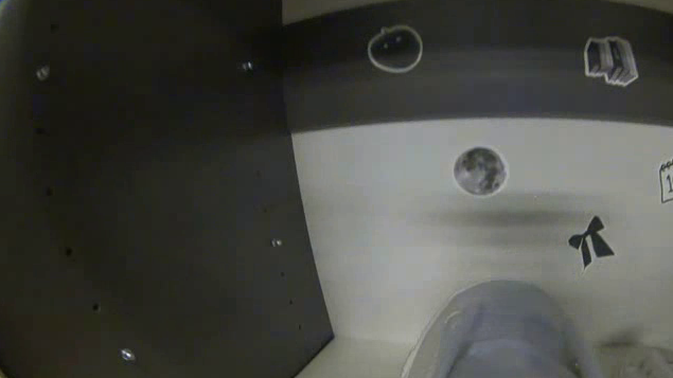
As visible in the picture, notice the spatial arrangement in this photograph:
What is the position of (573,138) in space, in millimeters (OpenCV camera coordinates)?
(165, -49, 198)

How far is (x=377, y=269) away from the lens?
0.288 metres

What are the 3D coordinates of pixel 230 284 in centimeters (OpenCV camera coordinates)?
(-7.6, 7.0, 21.9)

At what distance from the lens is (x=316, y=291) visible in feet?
1.021

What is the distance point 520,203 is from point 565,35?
15.5 cm

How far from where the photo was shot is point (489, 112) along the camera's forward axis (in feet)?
0.720

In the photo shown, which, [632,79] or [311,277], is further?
[311,277]

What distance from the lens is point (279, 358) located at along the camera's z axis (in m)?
0.250

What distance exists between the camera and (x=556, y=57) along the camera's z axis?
191 mm

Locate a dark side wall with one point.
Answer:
[126,207]

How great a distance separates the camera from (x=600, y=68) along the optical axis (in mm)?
178

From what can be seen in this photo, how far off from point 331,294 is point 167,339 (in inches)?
6.98

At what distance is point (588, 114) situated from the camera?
18.9 cm

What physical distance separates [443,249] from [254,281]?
6.02 inches

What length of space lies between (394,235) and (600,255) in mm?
174

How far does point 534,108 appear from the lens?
0.206m
